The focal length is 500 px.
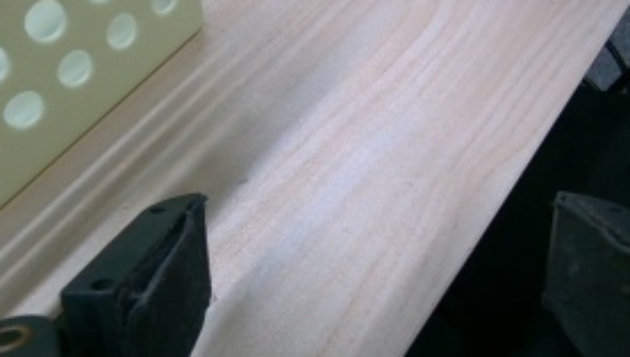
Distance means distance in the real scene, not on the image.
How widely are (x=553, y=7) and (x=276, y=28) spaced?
9.3 cm

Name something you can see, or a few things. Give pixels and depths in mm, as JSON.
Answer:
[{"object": "basket wall", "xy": [28, 39], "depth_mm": 104}]

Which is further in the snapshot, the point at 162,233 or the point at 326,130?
the point at 326,130

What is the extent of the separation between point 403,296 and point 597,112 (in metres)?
0.203

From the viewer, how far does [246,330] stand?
0.373ft

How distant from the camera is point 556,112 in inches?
5.61

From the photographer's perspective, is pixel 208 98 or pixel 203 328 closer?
pixel 203 328

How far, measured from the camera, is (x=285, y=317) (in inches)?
4.53

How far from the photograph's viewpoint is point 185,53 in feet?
0.499

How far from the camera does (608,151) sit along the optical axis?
241 millimetres

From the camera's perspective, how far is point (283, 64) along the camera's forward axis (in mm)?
150

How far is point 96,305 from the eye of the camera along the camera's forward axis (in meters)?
0.063

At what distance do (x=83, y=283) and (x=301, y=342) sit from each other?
5.9cm

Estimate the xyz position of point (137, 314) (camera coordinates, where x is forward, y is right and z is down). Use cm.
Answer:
(6.6, -2.3, 1.8)

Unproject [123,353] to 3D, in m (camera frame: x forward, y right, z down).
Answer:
(0.064, -0.025, 0.023)

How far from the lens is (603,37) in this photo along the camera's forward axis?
15.6 cm

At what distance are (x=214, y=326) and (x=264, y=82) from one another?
0.232 feet
